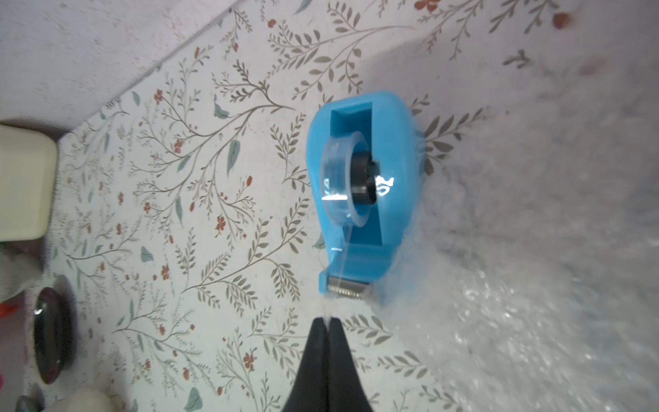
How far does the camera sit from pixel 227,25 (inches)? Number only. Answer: 8.7
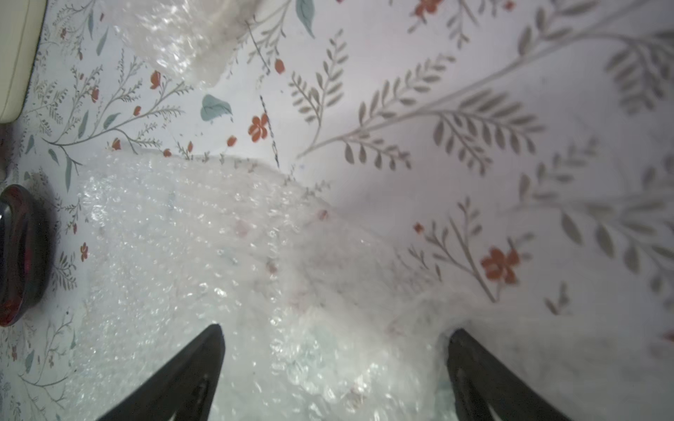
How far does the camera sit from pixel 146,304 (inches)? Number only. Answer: 7.4
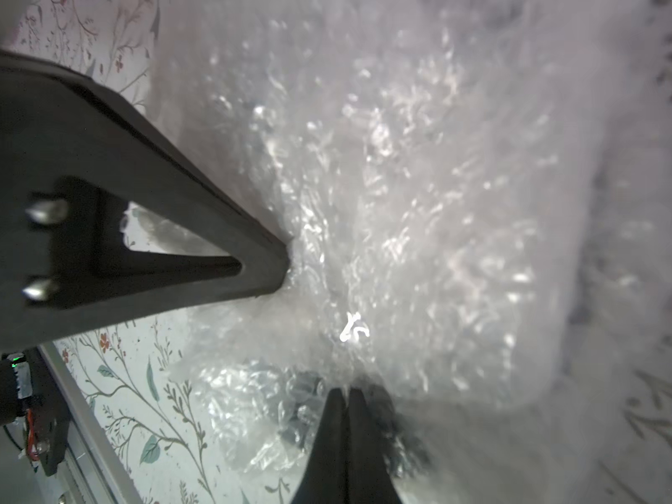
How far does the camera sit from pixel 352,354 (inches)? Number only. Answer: 4.1
